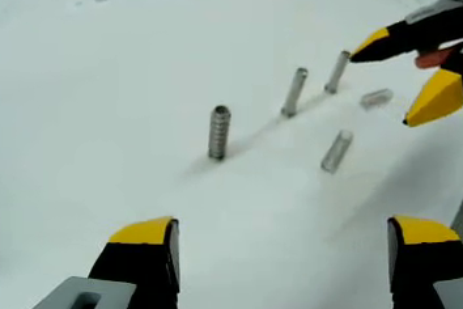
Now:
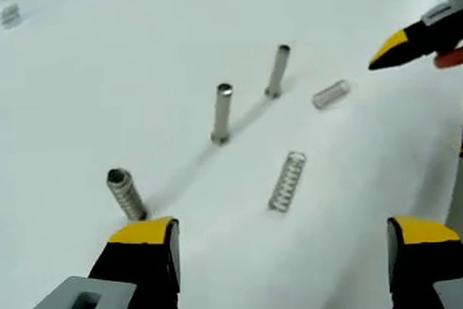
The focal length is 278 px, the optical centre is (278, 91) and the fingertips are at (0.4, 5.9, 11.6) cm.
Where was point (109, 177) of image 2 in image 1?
[215, 110]
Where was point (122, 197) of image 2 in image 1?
[219, 128]
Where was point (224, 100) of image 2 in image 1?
[300, 79]
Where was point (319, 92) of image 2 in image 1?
[367, 94]
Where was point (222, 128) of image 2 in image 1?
[292, 105]
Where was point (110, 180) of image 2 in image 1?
[216, 110]
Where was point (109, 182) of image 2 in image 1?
[214, 112]
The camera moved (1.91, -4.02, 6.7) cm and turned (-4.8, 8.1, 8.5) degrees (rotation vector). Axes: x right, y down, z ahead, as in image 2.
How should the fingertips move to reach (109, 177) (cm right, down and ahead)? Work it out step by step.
Match in image 1: (215, 110)
Lens distortion: too large to triangulate
Depth by eye ≈ 12.6 cm
Right of the camera ≈ -9.2 cm
Down from the camera ≈ 4.7 cm
From the fingertips = (right, down, depth) - fingertips = (-9.2, 4.7, 12.6) - (0.4, 5.9, 11.6) = (-9.6, -1.2, 1.0) cm
If I closed now, would that point be between the fingertips? no
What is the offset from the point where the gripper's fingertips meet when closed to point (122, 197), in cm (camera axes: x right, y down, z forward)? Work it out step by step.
Match in image 1: (219, 128)
Lens distortion: too large to triangulate
Depth by eye ≈ 13.3 cm
Right of the camera ≈ -9.0 cm
Down from the camera ≈ 6.0 cm
From the fingertips = (right, down, depth) - fingertips = (-9.0, 6.0, 13.3) - (0.4, 5.9, 11.6) = (-9.4, 0.1, 1.7) cm
If I closed now, would that point be between the fingertips? no
